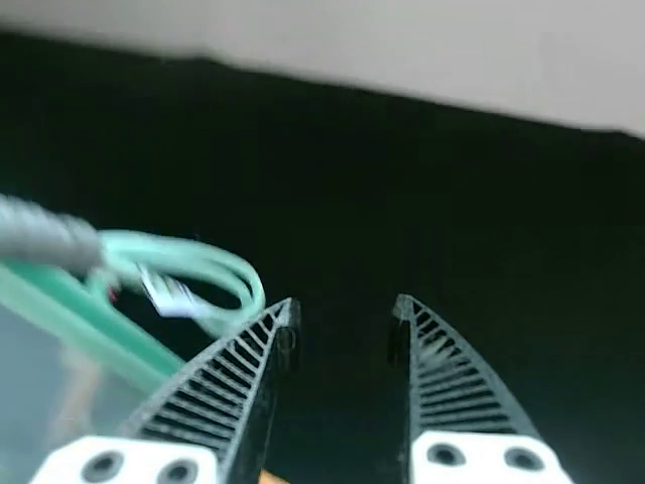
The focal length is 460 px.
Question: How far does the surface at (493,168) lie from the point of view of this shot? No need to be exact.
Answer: about 410 millimeters

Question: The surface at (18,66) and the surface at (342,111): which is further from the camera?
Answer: the surface at (18,66)

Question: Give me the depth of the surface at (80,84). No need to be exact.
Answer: about 572 millimeters

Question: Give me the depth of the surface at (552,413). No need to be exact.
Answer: about 286 millimeters

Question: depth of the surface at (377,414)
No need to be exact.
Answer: about 298 millimeters

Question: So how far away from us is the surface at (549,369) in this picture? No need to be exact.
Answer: about 302 millimeters

